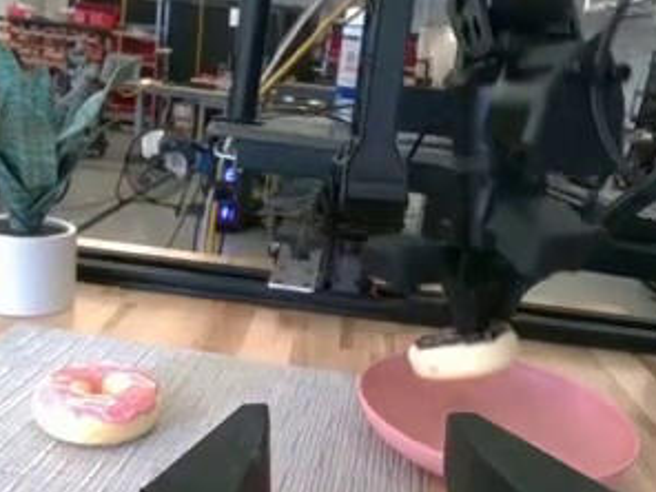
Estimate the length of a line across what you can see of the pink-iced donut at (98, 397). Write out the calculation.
True size ≈ 8.3 cm
Edges: (32, 404), (158, 404)
Size in the image = 158 − 32 = 126 px
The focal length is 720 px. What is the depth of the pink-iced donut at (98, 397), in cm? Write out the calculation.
Depth = focal length × true size / size in the image = 720 × 8.3 / 126 = 47.4 cm
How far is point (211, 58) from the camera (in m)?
4.299
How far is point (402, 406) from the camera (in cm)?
54.0
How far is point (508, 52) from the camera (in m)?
0.426
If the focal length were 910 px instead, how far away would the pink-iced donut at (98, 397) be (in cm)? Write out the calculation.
Depth = focal length × true size / size in the image = 910 × 8.3 / 126 = 59.9 cm
